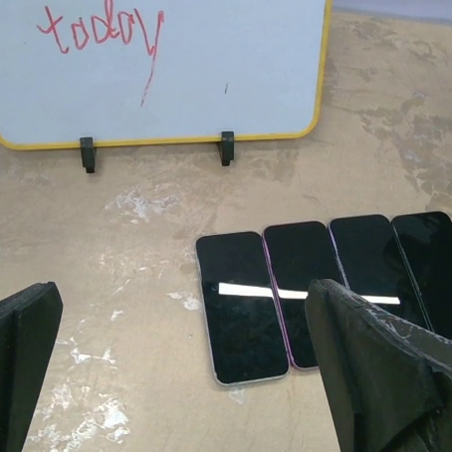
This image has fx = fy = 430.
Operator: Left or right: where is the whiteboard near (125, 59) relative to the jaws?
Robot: Left
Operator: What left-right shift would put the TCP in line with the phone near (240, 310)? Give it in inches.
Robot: Right: 1.5 inches
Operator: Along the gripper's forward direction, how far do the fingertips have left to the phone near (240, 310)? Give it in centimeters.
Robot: Roughly 12.9 centimeters
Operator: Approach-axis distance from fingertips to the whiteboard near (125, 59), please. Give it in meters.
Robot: Roughly 0.316 meters
